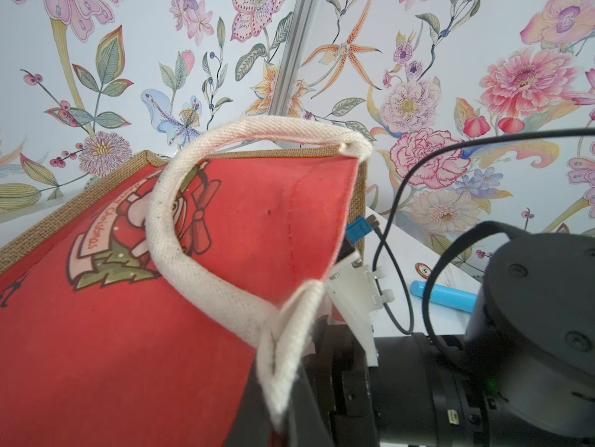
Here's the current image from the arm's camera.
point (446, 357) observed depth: 6 inches
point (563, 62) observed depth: 18 inches
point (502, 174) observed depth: 21 inches
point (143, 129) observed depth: 18 inches
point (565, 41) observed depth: 17 inches
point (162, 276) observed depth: 5 inches
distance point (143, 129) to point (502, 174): 29 inches
